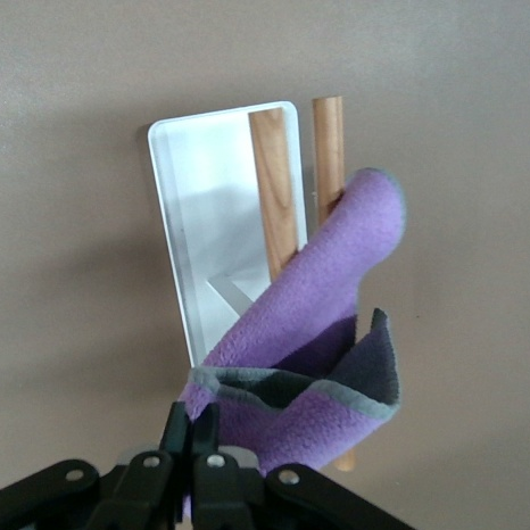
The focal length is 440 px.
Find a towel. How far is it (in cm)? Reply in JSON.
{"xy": [300, 391], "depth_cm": 17.7}
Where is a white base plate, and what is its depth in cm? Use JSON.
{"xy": [201, 154], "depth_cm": 30.3}
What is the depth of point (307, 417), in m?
0.16
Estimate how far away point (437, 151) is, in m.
0.36
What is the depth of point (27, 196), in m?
0.28
